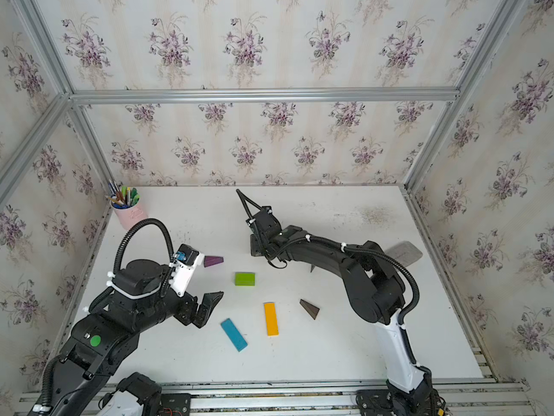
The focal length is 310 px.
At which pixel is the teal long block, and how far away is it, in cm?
(227, 324), 87.1 cm
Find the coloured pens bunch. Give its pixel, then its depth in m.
(121, 197), 1.041 m
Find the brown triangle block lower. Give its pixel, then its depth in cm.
(313, 311), 88.2 cm
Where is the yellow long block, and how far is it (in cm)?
(269, 308), 90.7 cm
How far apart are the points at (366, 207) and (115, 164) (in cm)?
95.3
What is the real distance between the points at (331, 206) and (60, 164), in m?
0.906
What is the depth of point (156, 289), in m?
0.515
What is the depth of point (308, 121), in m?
1.074
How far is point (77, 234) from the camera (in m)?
1.012
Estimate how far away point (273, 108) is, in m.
1.031
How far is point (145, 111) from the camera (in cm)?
102.7
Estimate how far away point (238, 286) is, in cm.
95.5
